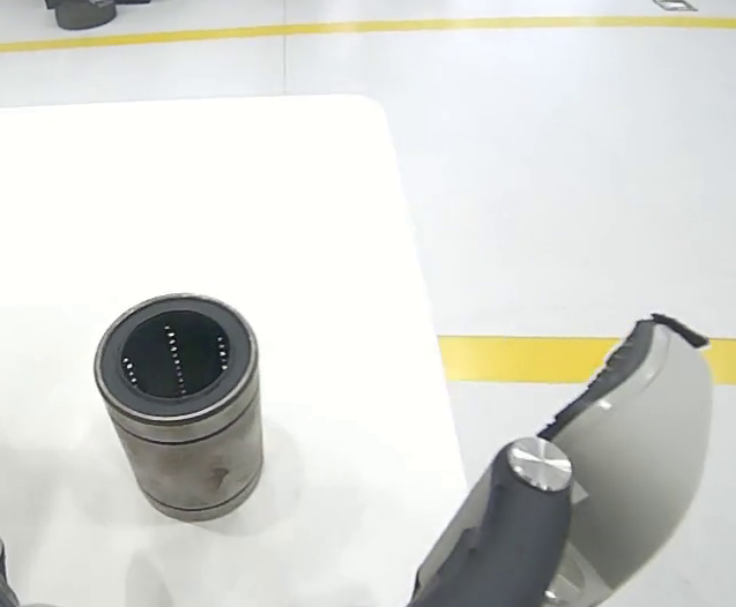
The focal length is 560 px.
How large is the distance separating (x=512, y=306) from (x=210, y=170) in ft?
2.911

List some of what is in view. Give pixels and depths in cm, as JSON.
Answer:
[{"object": "table", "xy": [126, 194], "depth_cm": 32.6}, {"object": "dark metal sleeve", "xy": [178, 407], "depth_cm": 16.0}]

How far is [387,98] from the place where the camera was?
1625mm

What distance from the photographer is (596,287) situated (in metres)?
1.207

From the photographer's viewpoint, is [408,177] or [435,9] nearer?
[408,177]

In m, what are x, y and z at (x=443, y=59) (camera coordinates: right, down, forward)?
(0.236, -0.743, 1.793)

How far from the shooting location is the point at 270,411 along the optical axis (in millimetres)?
239

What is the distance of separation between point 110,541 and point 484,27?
2075mm

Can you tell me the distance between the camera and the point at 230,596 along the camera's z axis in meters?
0.191

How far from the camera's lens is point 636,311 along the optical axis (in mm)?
1175

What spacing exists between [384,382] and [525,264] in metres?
1.022

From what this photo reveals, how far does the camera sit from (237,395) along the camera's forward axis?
0.542 feet

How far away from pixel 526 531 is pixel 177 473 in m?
0.130

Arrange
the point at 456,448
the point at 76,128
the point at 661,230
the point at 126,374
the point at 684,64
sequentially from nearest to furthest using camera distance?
the point at 126,374 → the point at 456,448 → the point at 76,128 → the point at 661,230 → the point at 684,64

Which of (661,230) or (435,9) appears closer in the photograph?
(661,230)

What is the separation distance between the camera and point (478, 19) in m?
2.000

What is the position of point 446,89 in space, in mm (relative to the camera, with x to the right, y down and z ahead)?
(227, -603, 1677)

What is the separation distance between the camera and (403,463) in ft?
0.768
